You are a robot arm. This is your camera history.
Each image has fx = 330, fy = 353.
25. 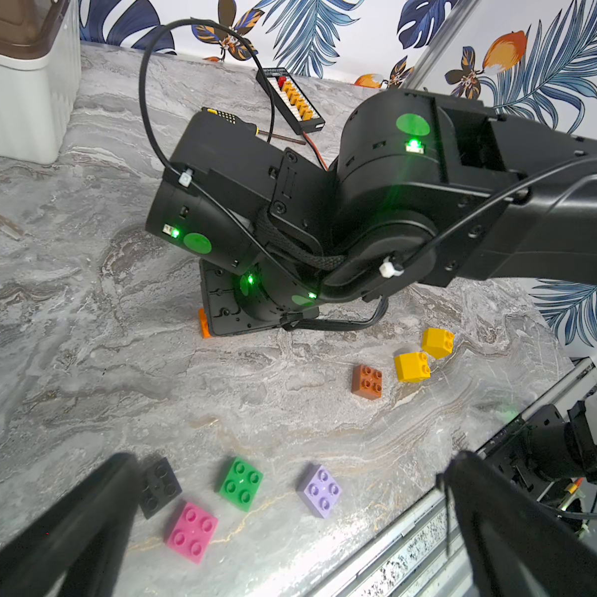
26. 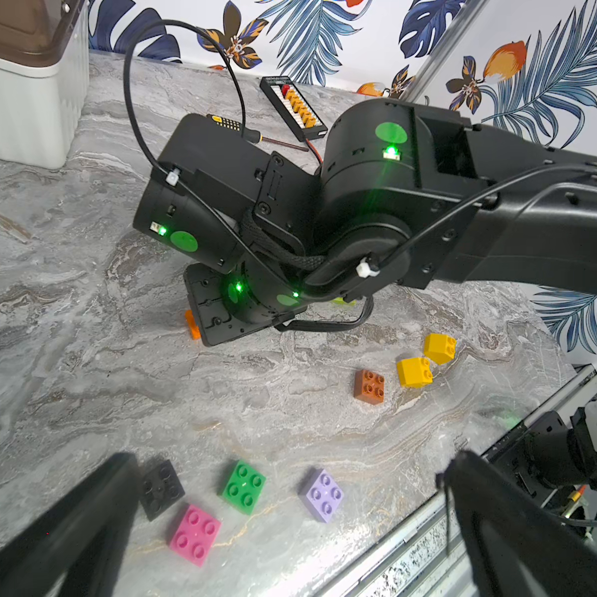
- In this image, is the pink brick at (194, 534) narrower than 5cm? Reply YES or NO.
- YES
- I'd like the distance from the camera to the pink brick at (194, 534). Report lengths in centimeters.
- 28.1cm from the camera.
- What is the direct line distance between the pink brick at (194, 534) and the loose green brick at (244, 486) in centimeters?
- Close to 5.2cm.
